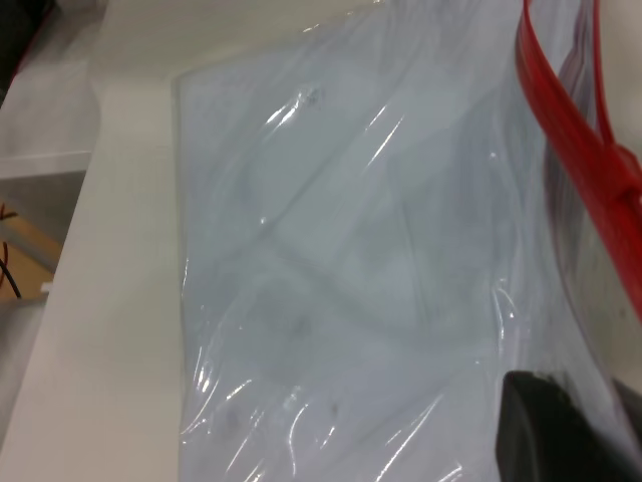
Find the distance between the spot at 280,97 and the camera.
34 cm

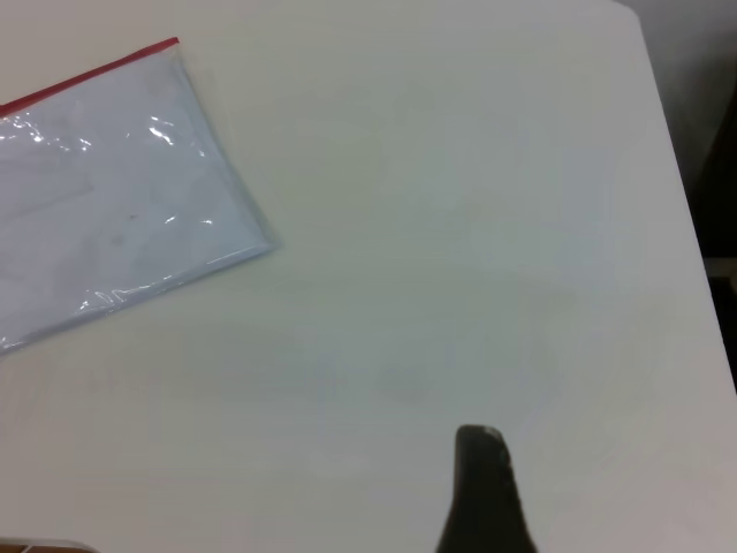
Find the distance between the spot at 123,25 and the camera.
68 cm

